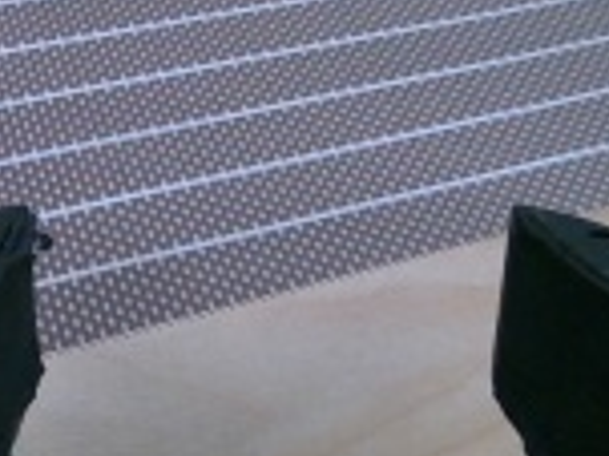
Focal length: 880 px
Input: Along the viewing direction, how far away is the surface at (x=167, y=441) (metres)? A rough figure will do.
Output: 0.13 metres.
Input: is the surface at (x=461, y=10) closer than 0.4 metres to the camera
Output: Yes.
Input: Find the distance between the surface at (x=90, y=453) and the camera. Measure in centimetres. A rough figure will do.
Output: 13 centimetres.
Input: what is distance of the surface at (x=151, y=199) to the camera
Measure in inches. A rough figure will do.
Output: 6 inches.
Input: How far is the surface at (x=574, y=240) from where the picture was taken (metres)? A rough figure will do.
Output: 0.09 metres.
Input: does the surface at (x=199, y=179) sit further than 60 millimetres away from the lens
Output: Yes.
